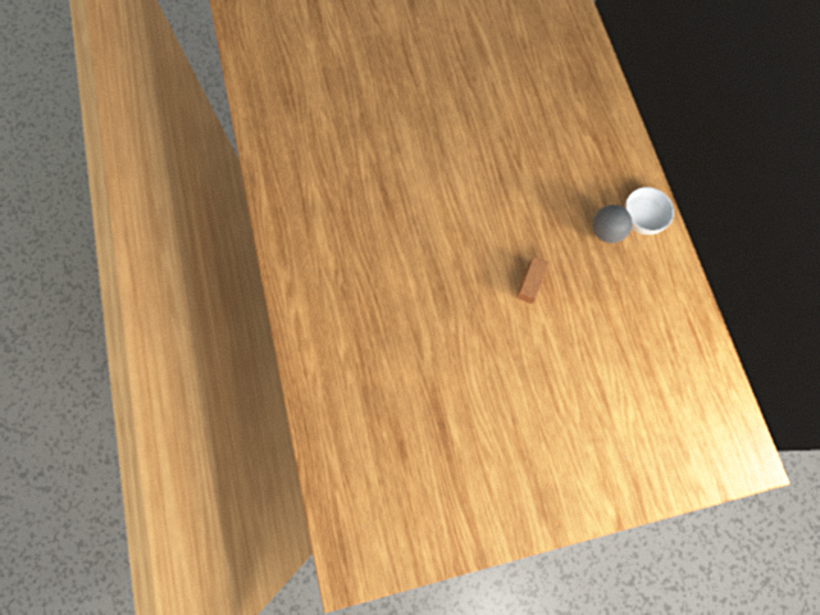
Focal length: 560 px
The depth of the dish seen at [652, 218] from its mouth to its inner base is 0.7 inches.
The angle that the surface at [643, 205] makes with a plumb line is 90°.
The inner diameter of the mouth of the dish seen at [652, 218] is 2.7 inches.
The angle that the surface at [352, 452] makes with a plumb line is 90°.
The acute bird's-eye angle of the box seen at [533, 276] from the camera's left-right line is 68°.
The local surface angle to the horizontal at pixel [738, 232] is 90°.
